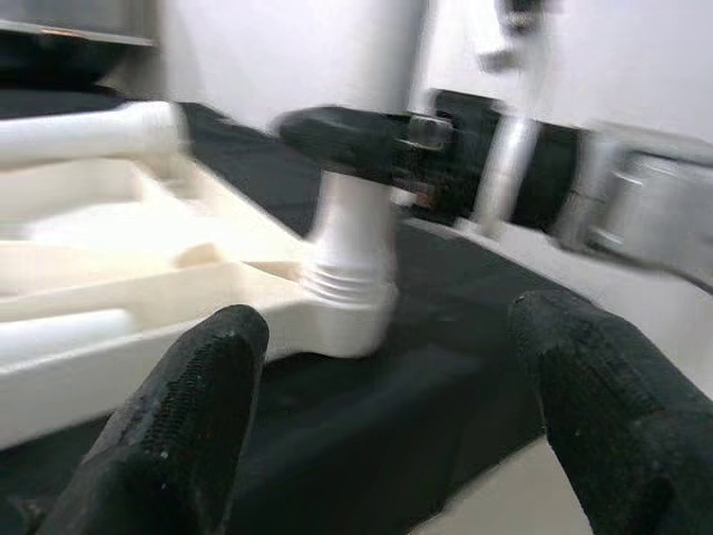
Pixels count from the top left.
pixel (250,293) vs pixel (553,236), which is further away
Pixel (250,293)
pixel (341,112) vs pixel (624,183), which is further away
Pixel (341,112)
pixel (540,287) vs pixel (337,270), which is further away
Pixel (540,287)
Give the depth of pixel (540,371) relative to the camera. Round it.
8cm
